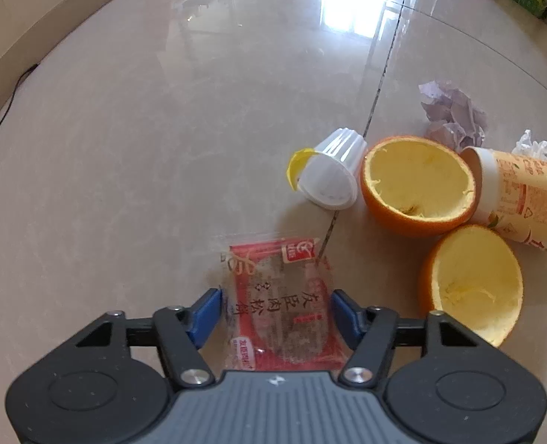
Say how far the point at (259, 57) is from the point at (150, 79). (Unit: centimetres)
11.4cm

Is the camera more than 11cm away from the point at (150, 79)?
yes

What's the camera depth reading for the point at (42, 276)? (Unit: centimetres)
16.7cm

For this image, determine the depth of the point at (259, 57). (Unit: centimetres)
24.0cm

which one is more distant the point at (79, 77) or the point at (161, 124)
the point at (79, 77)

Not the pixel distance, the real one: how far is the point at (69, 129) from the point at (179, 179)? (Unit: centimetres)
16.4cm

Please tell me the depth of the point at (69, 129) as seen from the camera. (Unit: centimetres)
22.0cm

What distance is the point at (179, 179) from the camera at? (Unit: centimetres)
19.2cm

